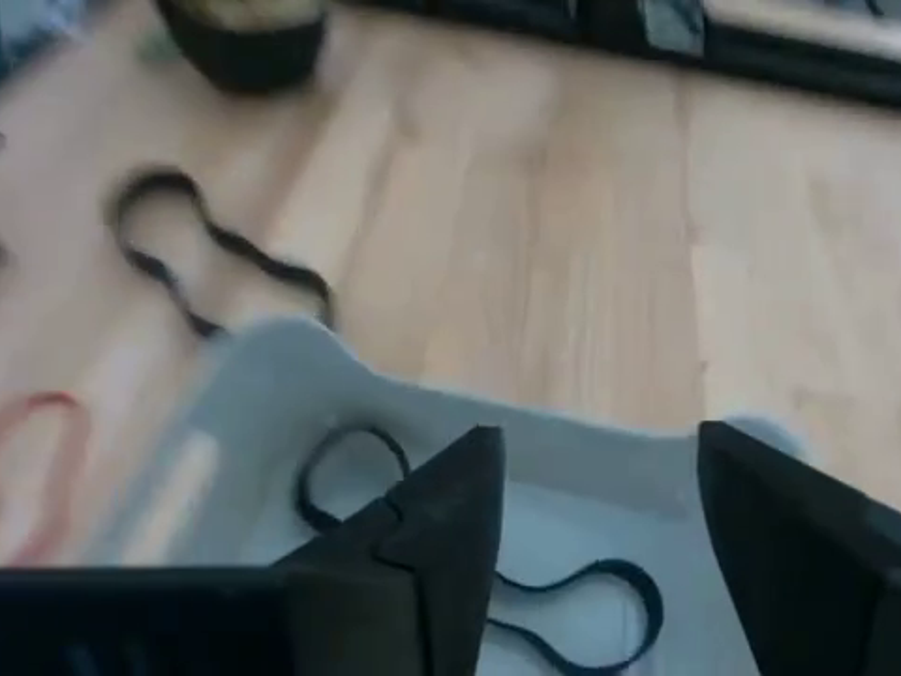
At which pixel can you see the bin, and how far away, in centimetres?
246,406, 19.7 cm
